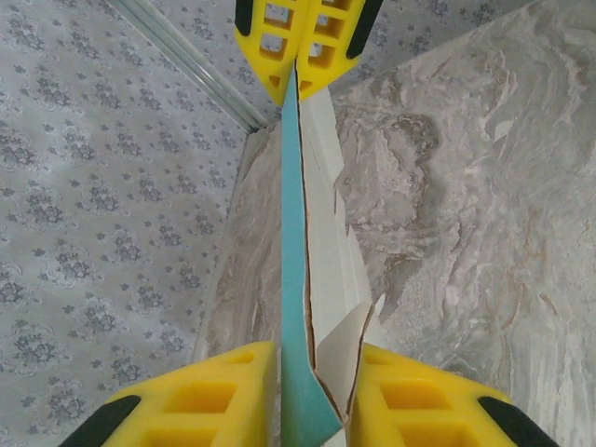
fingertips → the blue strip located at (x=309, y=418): 0.026 meters
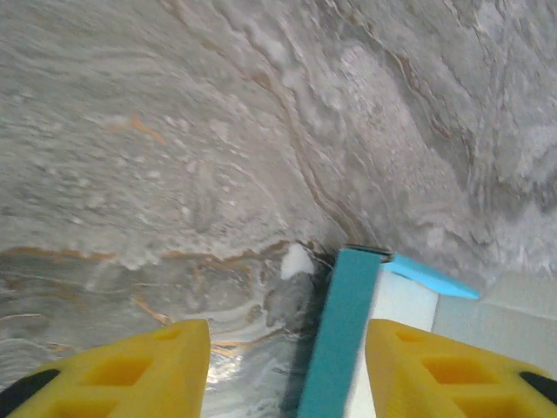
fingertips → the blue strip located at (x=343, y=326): 0.078 meters
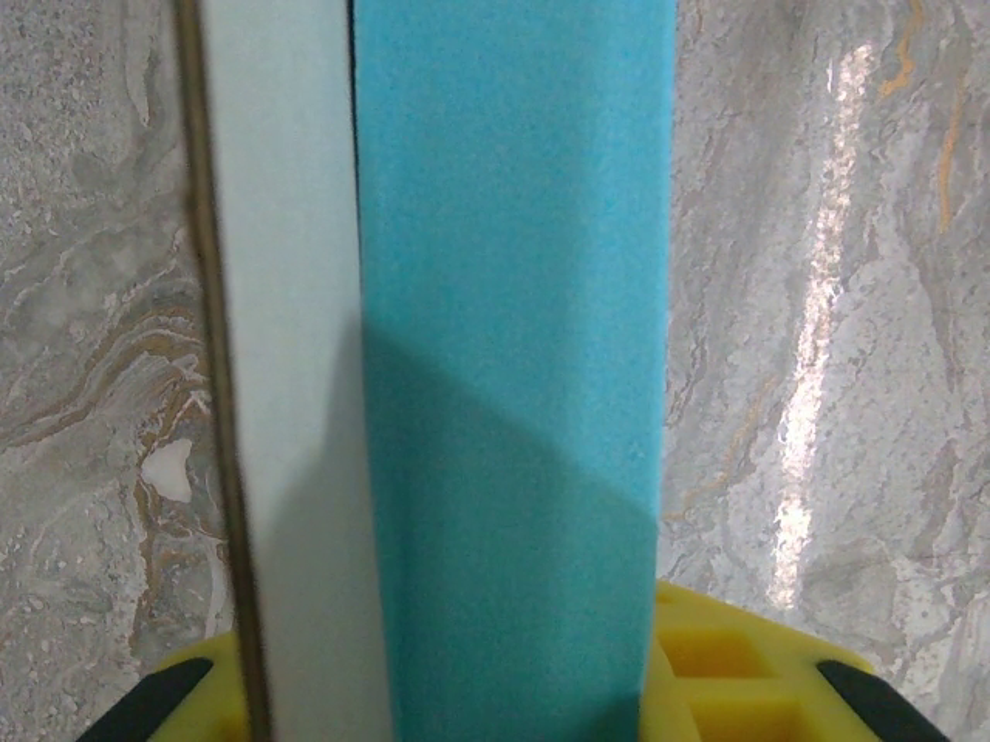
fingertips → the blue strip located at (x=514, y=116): 0.070 meters
